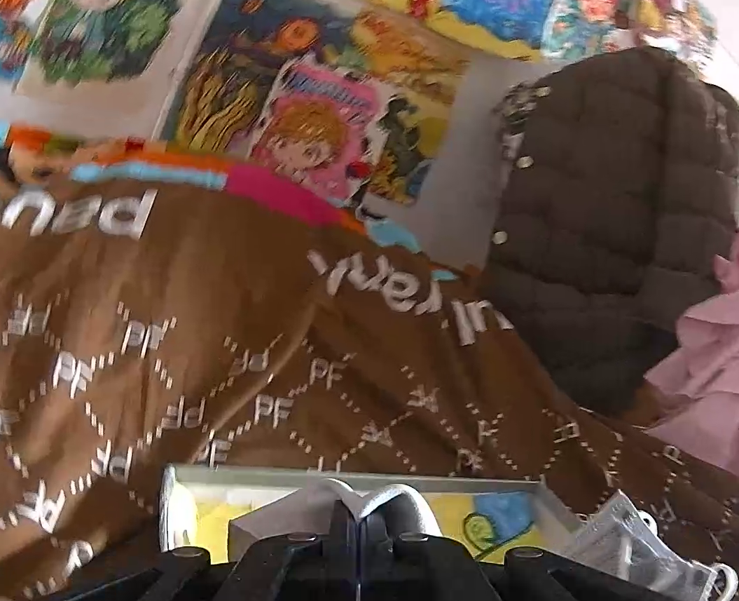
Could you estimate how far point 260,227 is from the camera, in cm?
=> 57.5cm
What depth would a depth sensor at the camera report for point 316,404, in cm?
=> 45.8cm
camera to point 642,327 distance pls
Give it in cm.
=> 67.1cm
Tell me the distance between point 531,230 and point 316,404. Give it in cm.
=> 52.6cm
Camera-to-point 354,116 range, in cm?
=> 99.5cm
